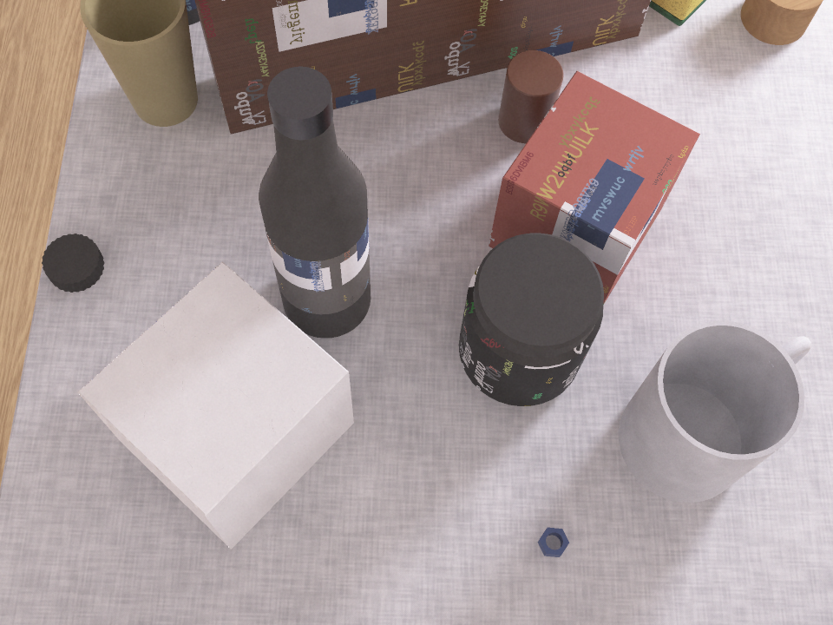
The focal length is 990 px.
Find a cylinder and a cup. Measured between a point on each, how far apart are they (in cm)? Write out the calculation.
Cylinder: at (528, 93), depth ≈ 67.8 cm
Cup: at (148, 62), depth ≈ 64.9 cm
Offset across the image ≈ 25.2 cm
Depth offset = 67.8 − 64.9 = 2.9 cm
Distance = √(offset across the image² + depth offset²) = √(25.2² + 2.9²) = 25.4 cm
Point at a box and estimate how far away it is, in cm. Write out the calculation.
Pixel: (593, 175)
Edges: (520, 152), (654, 220)
Span in pixels = √((654 − 520)² + (220 − 152)²) = 150 px
Real span ≈ 9.3 cm
Distance from the camera = focal length × real span ÷ span in pixels = 990 × 9.3 ÷ 150 = 61.4 cm
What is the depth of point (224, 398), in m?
0.545
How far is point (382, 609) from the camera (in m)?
0.596
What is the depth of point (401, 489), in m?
0.625
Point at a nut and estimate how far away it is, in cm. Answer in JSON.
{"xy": [560, 536], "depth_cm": 60.9}
